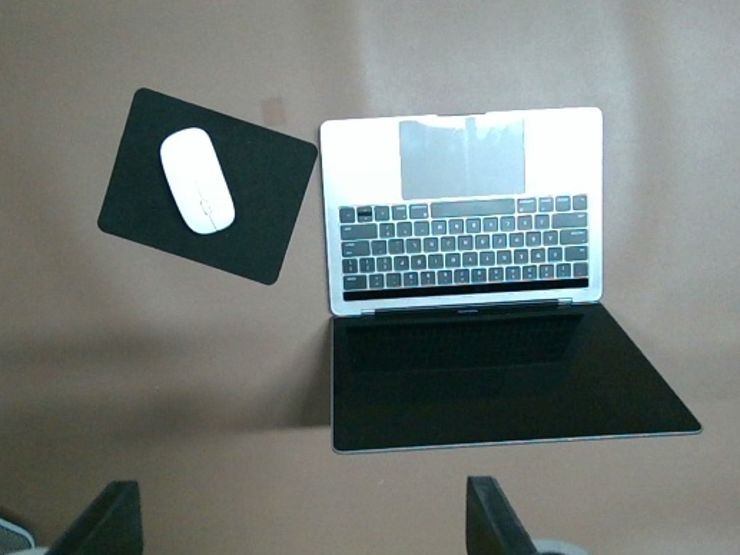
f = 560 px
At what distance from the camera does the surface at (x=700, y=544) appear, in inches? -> Roughly 26.5in.
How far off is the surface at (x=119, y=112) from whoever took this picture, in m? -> Depth: 0.582m.
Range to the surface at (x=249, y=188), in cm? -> Estimated at 59.9cm.
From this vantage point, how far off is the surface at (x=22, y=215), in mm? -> About 588mm from the camera.
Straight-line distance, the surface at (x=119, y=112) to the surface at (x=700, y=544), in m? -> The distance is about 0.831m.
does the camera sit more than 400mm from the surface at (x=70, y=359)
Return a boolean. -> True
